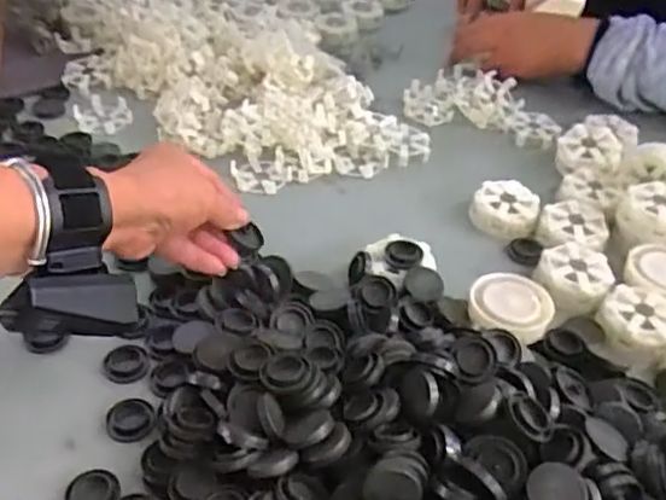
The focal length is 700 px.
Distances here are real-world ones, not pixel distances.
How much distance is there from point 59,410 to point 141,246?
146mm

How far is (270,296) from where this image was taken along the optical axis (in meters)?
0.557

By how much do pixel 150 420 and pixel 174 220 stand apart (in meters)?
0.151

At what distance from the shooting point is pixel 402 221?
68.6 centimetres

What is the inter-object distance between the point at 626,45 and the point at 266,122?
416 mm

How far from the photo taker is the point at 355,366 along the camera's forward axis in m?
0.481

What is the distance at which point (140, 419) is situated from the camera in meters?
0.484

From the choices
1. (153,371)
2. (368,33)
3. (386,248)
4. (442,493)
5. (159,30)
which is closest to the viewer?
(442,493)

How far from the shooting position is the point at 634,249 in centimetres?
62.2

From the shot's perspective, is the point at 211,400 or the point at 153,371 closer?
the point at 211,400

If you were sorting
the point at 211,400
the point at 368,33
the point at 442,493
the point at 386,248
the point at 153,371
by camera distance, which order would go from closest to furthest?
the point at 442,493, the point at 211,400, the point at 153,371, the point at 386,248, the point at 368,33

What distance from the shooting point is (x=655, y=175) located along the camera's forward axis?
2.215 ft

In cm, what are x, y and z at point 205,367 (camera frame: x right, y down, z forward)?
(-8.7, 8.0, 48.0)

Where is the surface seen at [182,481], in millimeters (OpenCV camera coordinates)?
(-90, 139, 423)

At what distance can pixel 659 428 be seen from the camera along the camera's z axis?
0.460 metres

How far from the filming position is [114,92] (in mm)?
796

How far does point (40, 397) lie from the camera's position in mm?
493

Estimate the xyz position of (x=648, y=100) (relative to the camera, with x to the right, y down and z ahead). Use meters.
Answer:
(0.371, -0.175, 0.826)

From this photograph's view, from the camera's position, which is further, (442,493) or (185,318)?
(185,318)

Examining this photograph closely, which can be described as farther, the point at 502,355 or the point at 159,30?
the point at 159,30

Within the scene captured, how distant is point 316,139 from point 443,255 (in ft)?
0.584

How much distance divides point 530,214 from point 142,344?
36.7 cm

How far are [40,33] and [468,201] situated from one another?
0.586 meters
